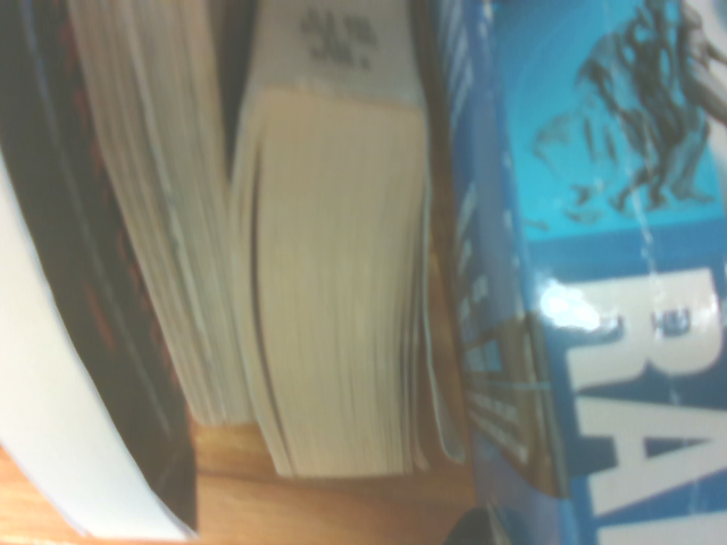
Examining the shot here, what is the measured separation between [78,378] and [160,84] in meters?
0.04

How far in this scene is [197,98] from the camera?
0.292 ft

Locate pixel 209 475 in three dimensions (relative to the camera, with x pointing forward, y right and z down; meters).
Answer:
(0.148, -0.033, 0.045)

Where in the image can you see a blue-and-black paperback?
[636,227]

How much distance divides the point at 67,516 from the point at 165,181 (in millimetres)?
65

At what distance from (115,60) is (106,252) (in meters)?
0.03

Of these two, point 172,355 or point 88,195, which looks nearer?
point 88,195

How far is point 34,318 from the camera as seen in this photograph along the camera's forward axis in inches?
3.11

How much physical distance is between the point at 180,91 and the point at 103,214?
21 millimetres

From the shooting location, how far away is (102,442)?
0.334 feet

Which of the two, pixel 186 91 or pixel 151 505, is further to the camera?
pixel 151 505

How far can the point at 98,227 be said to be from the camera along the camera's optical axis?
0.09 metres

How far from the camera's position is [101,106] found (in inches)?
3.48

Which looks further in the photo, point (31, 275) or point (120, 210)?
point (120, 210)

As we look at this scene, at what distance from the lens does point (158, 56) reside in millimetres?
84

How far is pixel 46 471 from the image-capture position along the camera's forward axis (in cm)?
10.8

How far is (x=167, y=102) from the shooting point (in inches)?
3.50

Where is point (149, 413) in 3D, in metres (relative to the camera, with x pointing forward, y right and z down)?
(0.117, -0.036, 0.025)

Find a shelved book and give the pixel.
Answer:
(341, 284)
